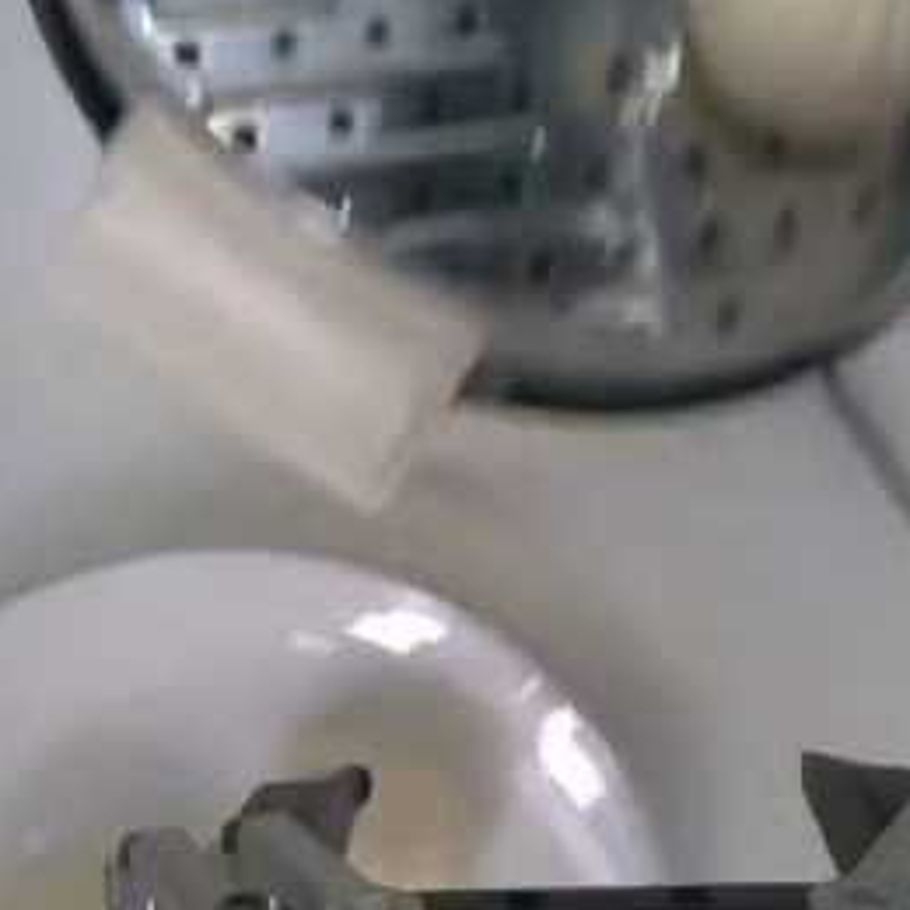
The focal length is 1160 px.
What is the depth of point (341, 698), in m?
0.415
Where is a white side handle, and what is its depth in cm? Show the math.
Position in the image: (267, 313)
Edges: (89, 199), (436, 428)
Size in pixels = √((436 - 89)² + (428 - 199)²) = 416 px
Actual size ≈ 8.4 cm
Distance from the camera = focal length × actual size / size in pixels = 1160 × 8.4 / 416 = 23.4 cm
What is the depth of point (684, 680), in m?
0.451
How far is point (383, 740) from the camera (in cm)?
41.7
